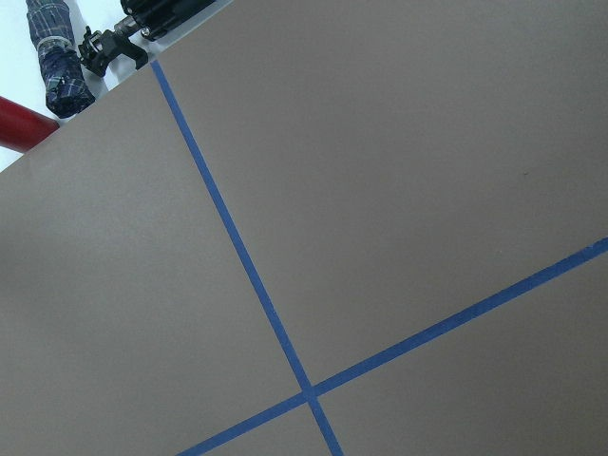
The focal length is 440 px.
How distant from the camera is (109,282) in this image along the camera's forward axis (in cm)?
48.2

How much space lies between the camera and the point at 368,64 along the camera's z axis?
1.407ft

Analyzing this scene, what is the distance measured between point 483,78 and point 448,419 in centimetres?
29.9

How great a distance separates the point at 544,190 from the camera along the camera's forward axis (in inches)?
14.60

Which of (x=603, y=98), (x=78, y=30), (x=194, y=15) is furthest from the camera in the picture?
(x=78, y=30)

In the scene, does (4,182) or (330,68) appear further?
(4,182)

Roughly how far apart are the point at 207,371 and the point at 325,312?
5.28 inches

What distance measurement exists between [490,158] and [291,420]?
29.7 centimetres

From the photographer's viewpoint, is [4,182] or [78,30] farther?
[78,30]

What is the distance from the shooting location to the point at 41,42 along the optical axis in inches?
24.88

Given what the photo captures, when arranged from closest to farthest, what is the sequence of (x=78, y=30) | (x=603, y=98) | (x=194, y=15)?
(x=603, y=98) → (x=194, y=15) → (x=78, y=30)

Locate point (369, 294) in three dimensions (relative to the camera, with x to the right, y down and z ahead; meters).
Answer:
(0.059, 0.059, 0.402)

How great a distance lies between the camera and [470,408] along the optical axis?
367 mm

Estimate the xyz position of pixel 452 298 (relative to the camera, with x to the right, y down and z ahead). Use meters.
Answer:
(0.128, 0.059, 0.381)

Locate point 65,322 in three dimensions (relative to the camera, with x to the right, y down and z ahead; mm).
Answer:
(-267, 103, 492)

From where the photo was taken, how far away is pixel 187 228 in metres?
0.464

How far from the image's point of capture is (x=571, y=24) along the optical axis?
0.381 meters

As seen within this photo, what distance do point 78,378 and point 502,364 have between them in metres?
0.426

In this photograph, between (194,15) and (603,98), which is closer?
(603,98)

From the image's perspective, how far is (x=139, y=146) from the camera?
0.493 m

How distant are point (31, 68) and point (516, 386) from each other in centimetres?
77.9

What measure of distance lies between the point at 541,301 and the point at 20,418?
21.68 inches

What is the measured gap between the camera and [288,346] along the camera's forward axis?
41.7 centimetres
